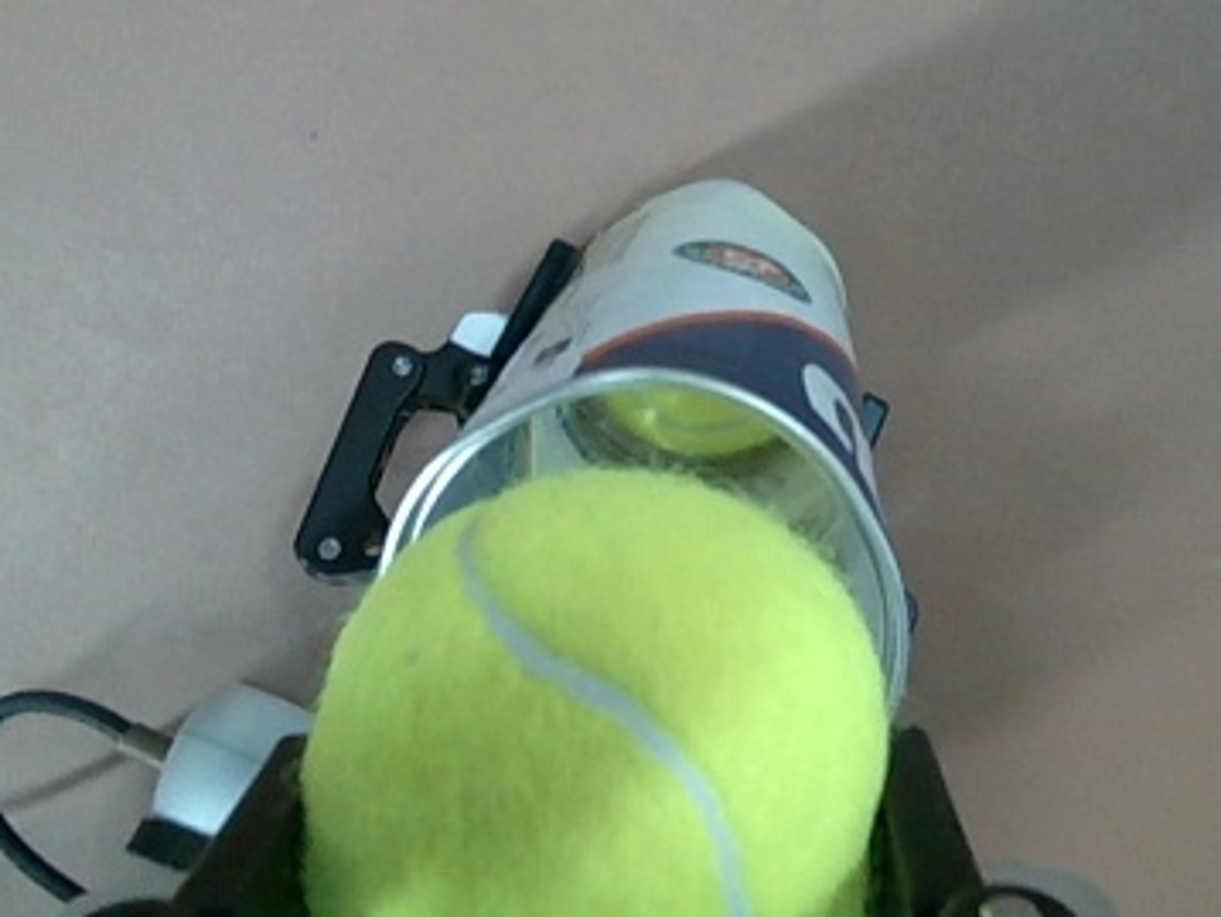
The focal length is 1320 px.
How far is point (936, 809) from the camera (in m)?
0.135
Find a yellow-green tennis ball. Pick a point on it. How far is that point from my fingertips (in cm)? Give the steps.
Where the fingertips would meet: at (603, 785), depth ≈ 16.4 cm
Yellow-green tennis ball: at (595, 761), depth ≈ 11.9 cm
Forward = object depth - fingertip depth = 11.9 - 16.4 = -4.5 cm
Right of the fingertips ≈ 0.2 cm
Down from the fingertips ≈ -1.8 cm
Straight-line distance = √(forward² + right² + down²) = √((-4.5)² + 0.2² + (-1.8)²) = 4.9 cm
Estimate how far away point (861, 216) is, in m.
0.376
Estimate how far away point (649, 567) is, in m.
0.131
